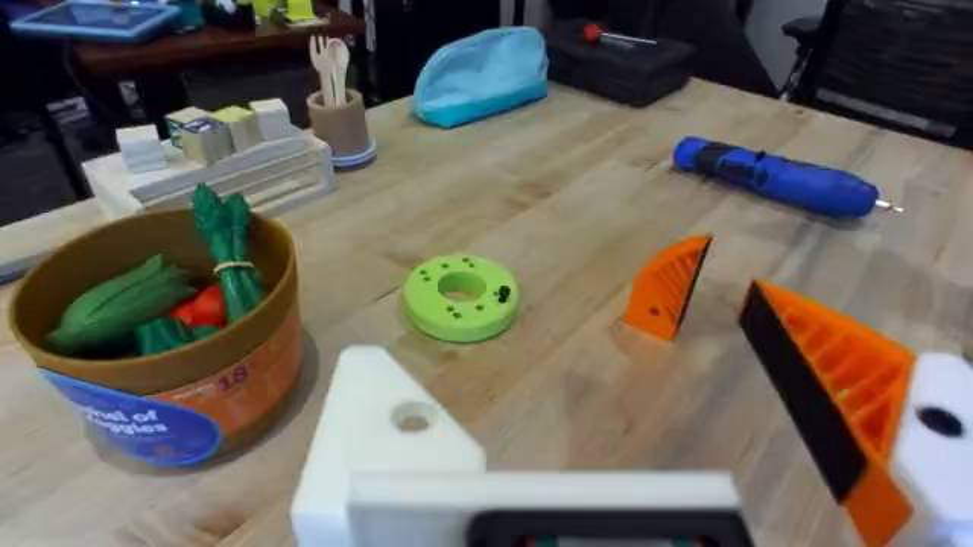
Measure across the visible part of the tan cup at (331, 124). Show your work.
True size ≈ 5.7 cm
Edge pixels: (312, 127), (366, 119)
Size in pixels = √((366 − 312)² + (127 − 119)²) = 55 px
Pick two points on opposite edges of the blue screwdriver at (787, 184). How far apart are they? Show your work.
True size ≈ 4.3 cm
Edge pixels: (783, 202), (794, 161)
Size in pixels = √((794 − 783)² + (202 − 161)²) = 42 px
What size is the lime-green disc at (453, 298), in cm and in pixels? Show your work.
True size ≈ 8.6 cm
Edge pixels: (403, 298), (517, 298)
Size in pixels = 517 − 403 = 114 px
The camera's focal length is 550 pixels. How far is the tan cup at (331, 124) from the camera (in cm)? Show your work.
Depth = focal length × true size ÷ size in pixels = 550 × 5.7 ÷ 55 = 57.0 cm
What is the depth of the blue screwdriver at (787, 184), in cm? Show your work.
Depth = focal length × true size ÷ size in pixels = 550 × 4.3 ÷ 42 = 56.3 cm
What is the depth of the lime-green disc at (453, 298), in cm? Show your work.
Depth = focal length × true size ÷ size in pixels = 550 × 8.6 ÷ 114 = 41.5 cm
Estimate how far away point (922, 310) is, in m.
0.462
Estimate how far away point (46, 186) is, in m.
2.247
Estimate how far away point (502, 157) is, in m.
0.652
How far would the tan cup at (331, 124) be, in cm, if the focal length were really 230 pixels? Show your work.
Depth = focal length × true size ÷ size in pixels = 230 × 5.7 ÷ 55 = 23.8 cm
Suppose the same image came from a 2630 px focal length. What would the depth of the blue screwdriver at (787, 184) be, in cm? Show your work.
Depth = focal length × true size ÷ size in pixels = 2630 × 4.3 ÷ 42 = 269.3 cm
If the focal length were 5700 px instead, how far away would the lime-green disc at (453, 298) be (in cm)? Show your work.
Depth = focal length × true size ÷ size in pixels = 5700 × 8.6 ÷ 114 = 430.0 cm
